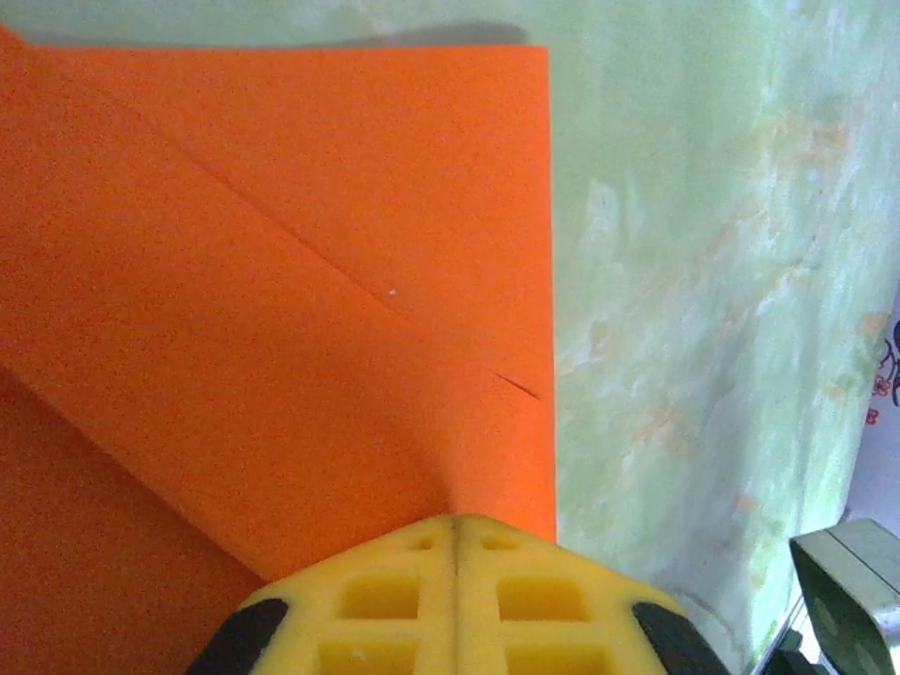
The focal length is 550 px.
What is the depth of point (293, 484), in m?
0.071
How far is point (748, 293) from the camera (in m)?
0.187
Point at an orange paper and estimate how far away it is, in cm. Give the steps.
Pixel: (276, 291)
Edge pixels: (277, 51), (277, 575)
Size in pixels = 575 - 51 = 524 px
Real size ≈ 6.3 cm
Distance from the camera = focal length * real size / size in pixels = 550 * 6.3 / 524 = 6.6 cm
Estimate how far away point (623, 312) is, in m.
0.126
